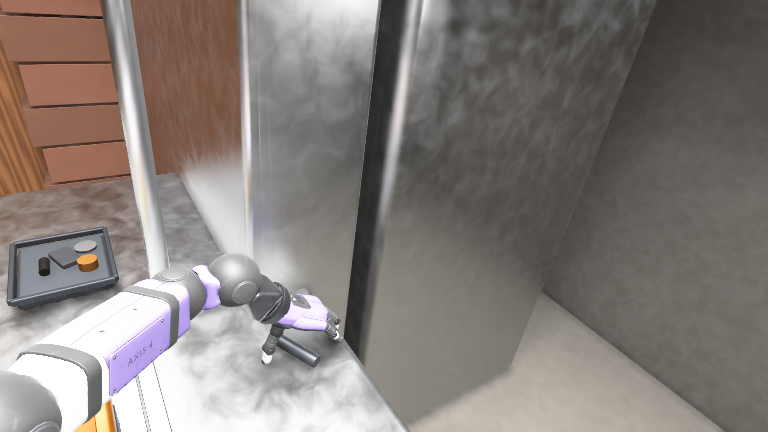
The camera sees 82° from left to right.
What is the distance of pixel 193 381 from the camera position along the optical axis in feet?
2.339

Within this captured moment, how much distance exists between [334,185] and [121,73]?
1.262 ft

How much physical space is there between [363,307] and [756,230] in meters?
1.460

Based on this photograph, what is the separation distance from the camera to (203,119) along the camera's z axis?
2.957ft

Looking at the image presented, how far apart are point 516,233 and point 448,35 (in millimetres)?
728

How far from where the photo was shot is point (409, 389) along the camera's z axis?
1506mm

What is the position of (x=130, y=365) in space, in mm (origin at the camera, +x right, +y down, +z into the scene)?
(-255, 150, 443)

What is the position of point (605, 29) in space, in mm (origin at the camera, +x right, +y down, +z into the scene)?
(568, -478, 1129)

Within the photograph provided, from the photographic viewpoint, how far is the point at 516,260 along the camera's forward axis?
1.477 m

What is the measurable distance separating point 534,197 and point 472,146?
386mm

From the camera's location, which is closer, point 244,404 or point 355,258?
point 244,404

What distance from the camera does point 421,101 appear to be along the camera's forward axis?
35.70 inches

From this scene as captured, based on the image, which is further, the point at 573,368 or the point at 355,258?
the point at 573,368

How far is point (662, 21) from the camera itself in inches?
66.83

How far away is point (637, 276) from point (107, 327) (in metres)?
2.090

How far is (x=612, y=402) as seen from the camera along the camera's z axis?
1845mm

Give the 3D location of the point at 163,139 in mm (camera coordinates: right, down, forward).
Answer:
(-705, -245, 1408)

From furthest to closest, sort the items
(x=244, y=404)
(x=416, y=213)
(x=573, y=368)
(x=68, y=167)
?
(x=68, y=167) > (x=573, y=368) > (x=416, y=213) > (x=244, y=404)

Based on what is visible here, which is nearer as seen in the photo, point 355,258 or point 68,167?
point 355,258

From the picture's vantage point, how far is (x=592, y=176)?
205.7 centimetres

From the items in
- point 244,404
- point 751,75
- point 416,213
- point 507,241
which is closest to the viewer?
point 244,404

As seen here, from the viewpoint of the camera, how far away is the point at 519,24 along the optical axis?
3.128 ft

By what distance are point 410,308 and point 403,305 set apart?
0.037 m
